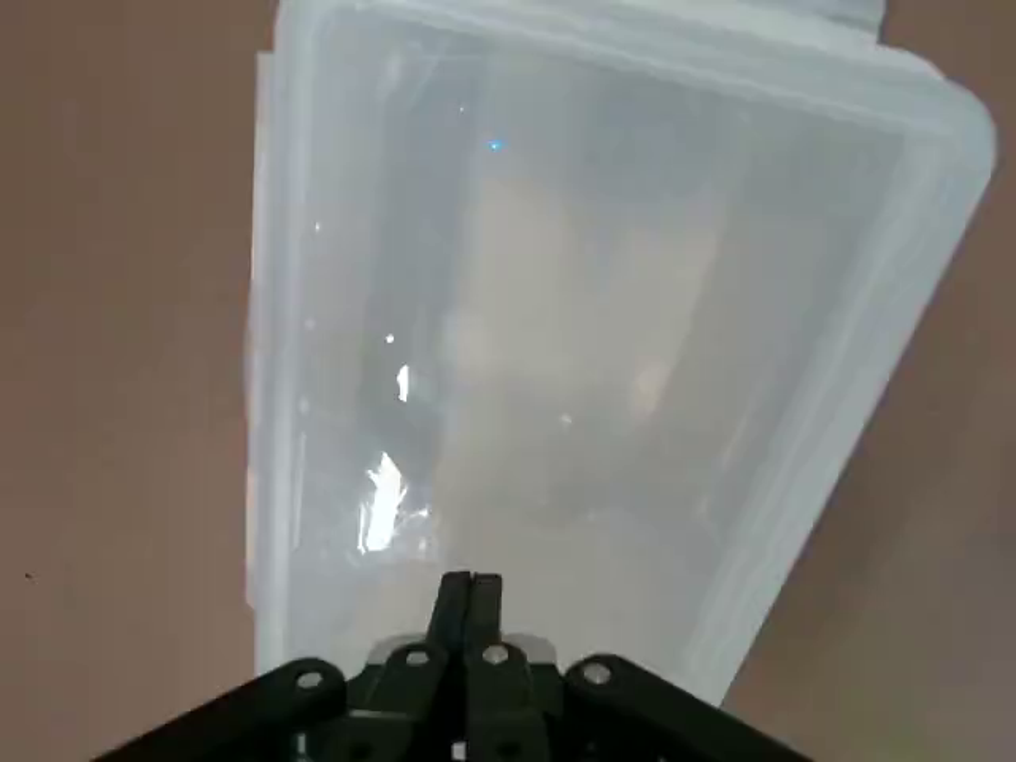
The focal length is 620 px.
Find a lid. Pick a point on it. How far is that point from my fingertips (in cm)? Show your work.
Where the fingertips would meet: at (476, 599), depth ≈ 15.6 cm
Lid: at (589, 318), depth ≈ 25.2 cm
Forward = object depth − fingertip depth = 25.2 − 15.6 = 9.6 cm
Right of the fingertips ≈ 4.1 cm
Down from the fingertips ≈ -8.1 cm
Distance = √(forward² + right² + down²) = √(9.6² + 4.1² + (-8.1)²) = 13.2 cm
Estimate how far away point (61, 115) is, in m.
0.24
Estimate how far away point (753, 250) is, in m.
0.24
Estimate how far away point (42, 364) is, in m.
0.29
